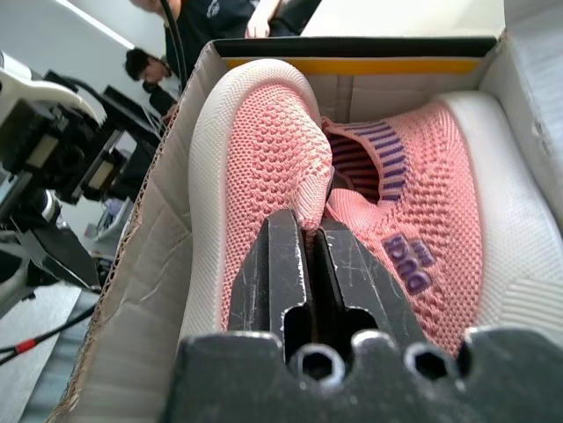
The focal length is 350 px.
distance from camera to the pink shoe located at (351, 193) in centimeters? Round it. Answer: 12
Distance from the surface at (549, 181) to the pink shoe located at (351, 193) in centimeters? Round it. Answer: 6
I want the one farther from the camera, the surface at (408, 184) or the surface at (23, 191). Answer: surface at (23, 191)
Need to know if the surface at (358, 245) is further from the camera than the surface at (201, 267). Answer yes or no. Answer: no
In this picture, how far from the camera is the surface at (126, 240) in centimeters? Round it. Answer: 14
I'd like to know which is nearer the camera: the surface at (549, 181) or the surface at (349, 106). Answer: surface at (549, 181)
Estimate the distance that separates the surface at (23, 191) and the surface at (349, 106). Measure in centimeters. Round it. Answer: 18
